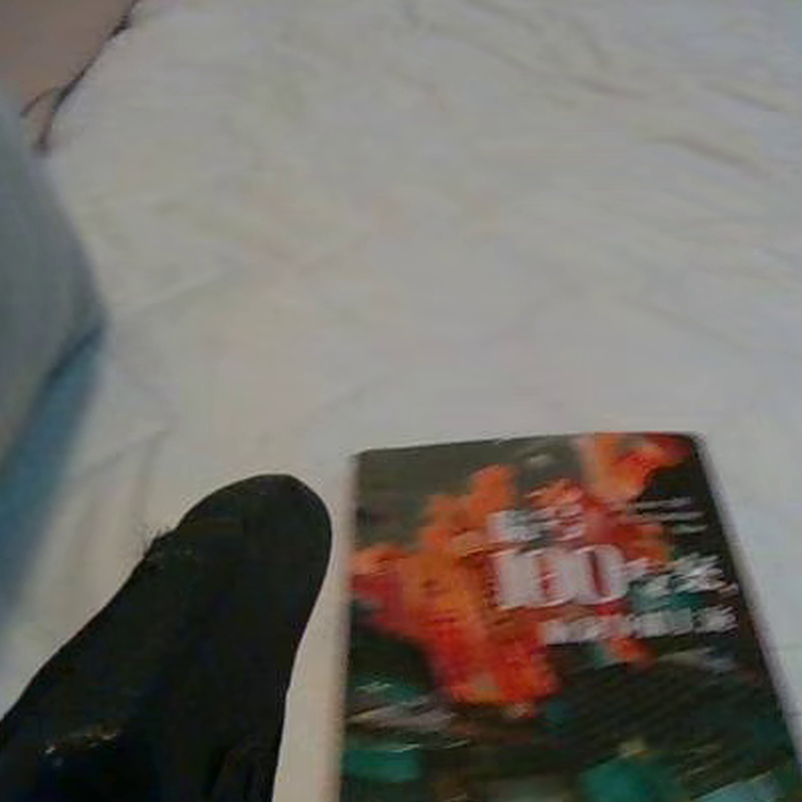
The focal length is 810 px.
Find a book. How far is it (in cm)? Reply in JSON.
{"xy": [571, 767], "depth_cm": 23.3}
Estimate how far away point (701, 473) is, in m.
0.320
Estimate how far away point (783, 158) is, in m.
0.551
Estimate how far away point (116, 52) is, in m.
0.604
